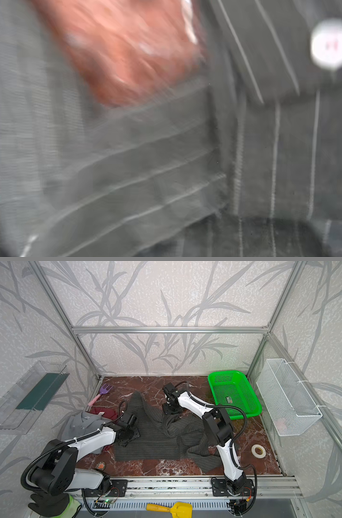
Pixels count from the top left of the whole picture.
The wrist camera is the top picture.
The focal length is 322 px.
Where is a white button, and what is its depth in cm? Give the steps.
Location: (332, 44)
Edges: (332, 18), (332, 71)
Apparent size = 71 - 18 = 53 px
True size ≈ 1.7 cm
Depth = focal length * true size / apparent size = 322 * 1.7 / 53 = 10.3 cm
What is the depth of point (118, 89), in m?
0.141
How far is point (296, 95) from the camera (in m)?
0.112
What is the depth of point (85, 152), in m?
0.139
